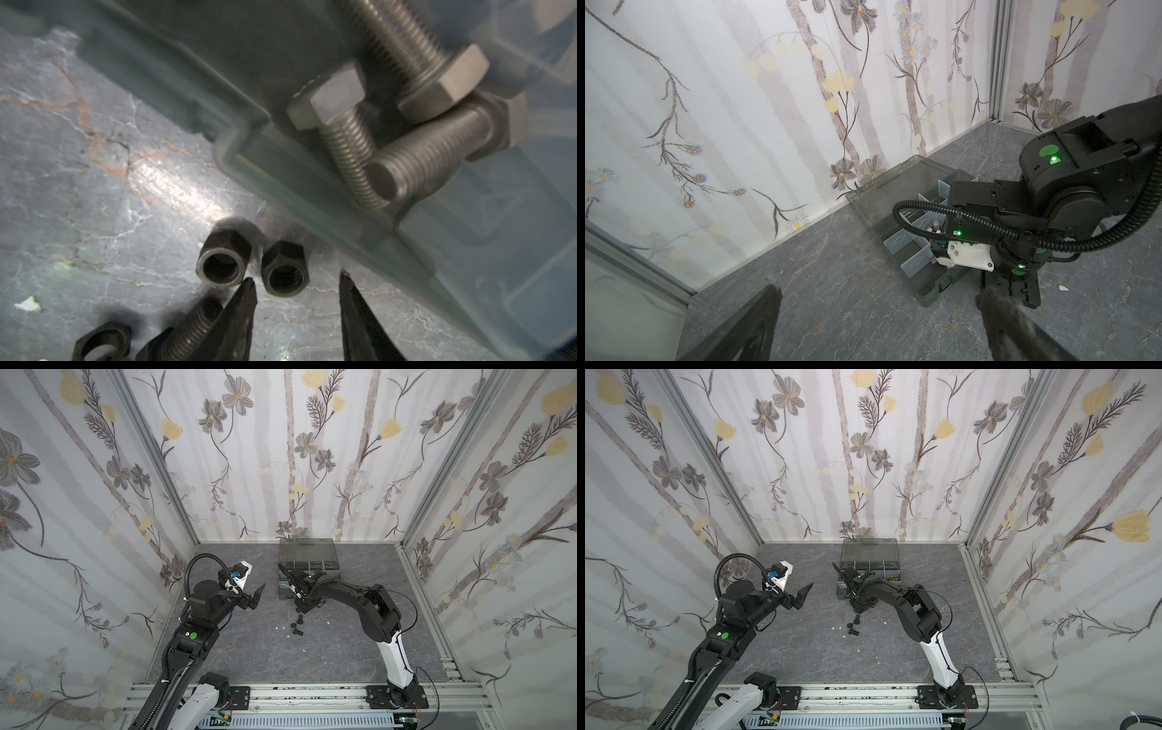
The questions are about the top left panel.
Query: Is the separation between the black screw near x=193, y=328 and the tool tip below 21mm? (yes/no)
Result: no
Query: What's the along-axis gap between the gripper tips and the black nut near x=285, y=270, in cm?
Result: 0.7cm
